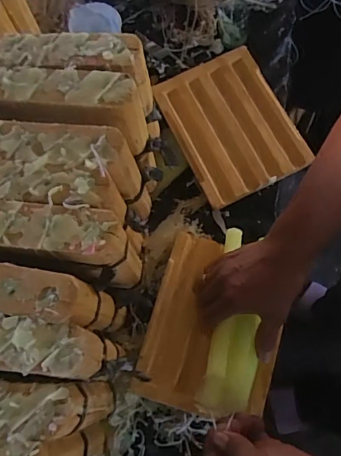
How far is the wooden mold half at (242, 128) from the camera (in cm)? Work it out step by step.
Edge pixels: (201, 64), (265, 187)
Physical size ≈ 20.6 cm
Apparent size = sqrt((265 - 201)^2 + (187 - 64)^2) = 139 px
Focal length ≈ 450 px
Distance from the camera = focal length * physical size / apparent size = 450 * 20.6 / 139 = 66.7 cm
